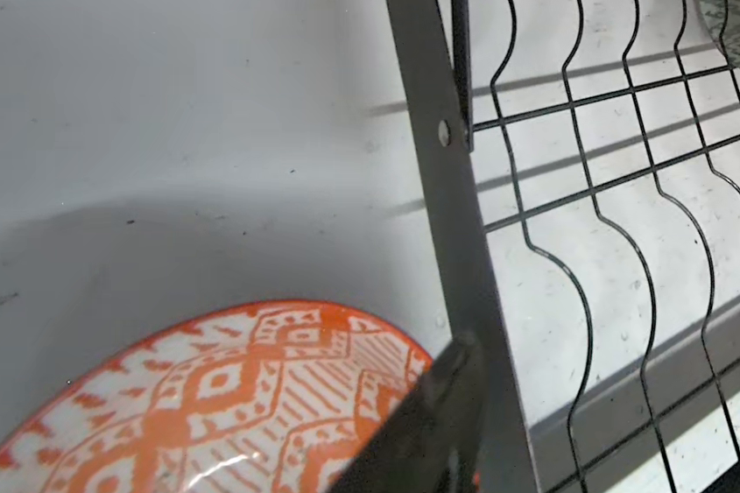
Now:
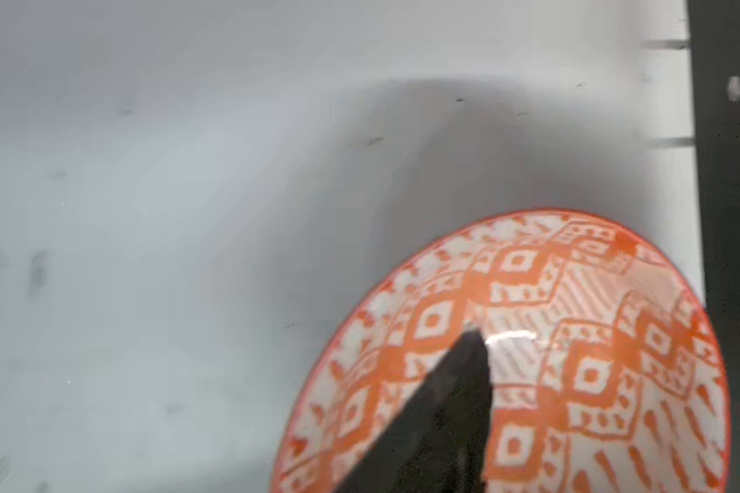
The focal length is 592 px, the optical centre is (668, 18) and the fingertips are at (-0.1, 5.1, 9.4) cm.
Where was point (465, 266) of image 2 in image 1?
[142, 407]
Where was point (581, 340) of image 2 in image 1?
[318, 444]
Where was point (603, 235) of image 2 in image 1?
[308, 319]
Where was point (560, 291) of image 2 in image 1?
[283, 398]
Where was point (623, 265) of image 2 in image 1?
[344, 345]
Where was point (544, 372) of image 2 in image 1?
out of view
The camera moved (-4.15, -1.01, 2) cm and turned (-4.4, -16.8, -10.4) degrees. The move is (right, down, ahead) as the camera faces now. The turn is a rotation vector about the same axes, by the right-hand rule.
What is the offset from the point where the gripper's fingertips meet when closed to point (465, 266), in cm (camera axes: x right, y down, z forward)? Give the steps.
Match in image 1: (142, 407)
Lens distortion: small
Without the rotation = (142, 407) rotated by (4.4, 16.8, 10.4) degrees = (364, 217)
Shift in x = 364 - 465 = -101 px
Pixels from centre = 364 - 668 = -304 px
Depth = (focal length × move right - pixels from centre × move ahead) / shift = (592 × (-4.15) - (-304) × 2) / (-101) = (-2456.8 - (-608)) / (-101) = -1848.8 / (-101) = 18.3 cm
Right of the camera ≈ -6.3 cm
Down from the camera ≈ 7.2 cm
Offset = (right, down, depth) - fingertips = (-6.3, 7.2, 18.3) - (-0.1, 5.1, 9.4) = (-6.2, 2.1, 8.9) cm
Between the fingers? no
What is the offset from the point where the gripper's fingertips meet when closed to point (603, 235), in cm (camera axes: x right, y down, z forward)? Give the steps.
Match in image 1: (308, 319)
Lens distortion: small
Without the rotation = (308, 319) rotated by (4.4, 16.8, 10.4) degrees = (485, 187)
Shift in x = 485 - 603 = -118 px
Pixels from centre = 485 - 668 = -183 px
Depth = (focal length × move right - pixels from centre × move ahead) / shift = (592 × (-4.15) - (-183) × 2) / (-118) = (-2456.8 - (-366)) / (-118) = -2090.8 / (-118) = 17.7 cm
Right of the camera ≈ -1.9 cm
Down from the camera ≈ 6.1 cm
Offset = (right, down, depth) - fingertips = (-1.9, 6.1, 17.7) - (-0.1, 5.1, 9.4) = (-1.8, 1.0, 8.3) cm
Between the fingers? no
